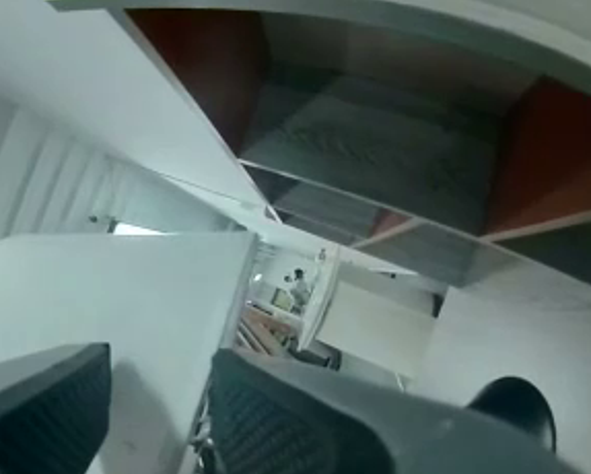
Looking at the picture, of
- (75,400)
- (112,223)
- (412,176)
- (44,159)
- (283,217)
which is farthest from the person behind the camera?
(112,223)

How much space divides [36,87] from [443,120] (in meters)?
1.109

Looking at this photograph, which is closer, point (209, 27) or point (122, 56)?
point (209, 27)

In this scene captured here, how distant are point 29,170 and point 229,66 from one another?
6.679 feet

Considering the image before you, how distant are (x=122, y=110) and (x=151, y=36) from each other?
2.477ft

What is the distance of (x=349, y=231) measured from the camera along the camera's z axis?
66.7cm

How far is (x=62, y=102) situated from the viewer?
0.801 m

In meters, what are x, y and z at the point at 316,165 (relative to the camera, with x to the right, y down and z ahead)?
(0.025, -0.079, 0.363)

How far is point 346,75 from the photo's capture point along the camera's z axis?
1.156ft

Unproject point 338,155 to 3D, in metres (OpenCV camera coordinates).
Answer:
(0.051, -0.090, 0.362)

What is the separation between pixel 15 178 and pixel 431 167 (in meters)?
2.115

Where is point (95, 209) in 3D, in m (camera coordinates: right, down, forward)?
(-1.641, -0.206, 2.227)

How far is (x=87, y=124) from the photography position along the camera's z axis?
1.108m

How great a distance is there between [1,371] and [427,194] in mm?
379

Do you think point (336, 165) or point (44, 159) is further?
point (44, 159)

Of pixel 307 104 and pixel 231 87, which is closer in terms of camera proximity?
pixel 231 87

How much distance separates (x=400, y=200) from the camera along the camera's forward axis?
35.6 cm

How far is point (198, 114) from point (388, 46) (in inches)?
7.72

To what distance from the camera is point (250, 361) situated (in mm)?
102

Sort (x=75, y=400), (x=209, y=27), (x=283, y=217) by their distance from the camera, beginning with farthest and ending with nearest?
(x=283, y=217) → (x=209, y=27) → (x=75, y=400)

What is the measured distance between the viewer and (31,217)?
5.276 feet

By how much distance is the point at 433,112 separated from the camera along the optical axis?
36.1 cm

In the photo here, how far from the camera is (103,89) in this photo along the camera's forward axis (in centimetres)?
58.4
